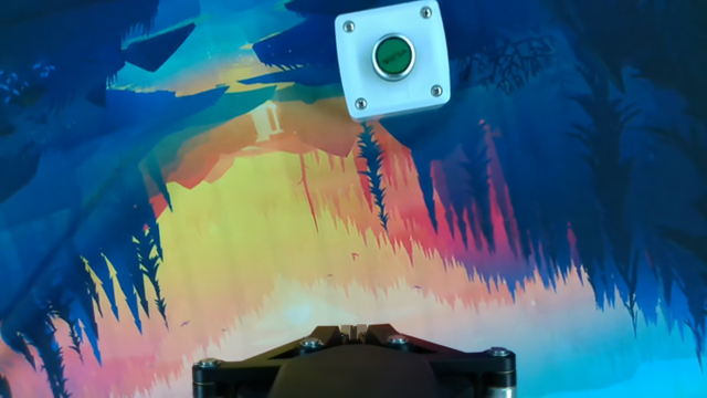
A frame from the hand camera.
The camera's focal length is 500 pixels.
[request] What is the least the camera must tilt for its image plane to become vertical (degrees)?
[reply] 84°
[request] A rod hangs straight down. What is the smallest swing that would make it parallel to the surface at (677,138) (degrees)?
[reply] 90°
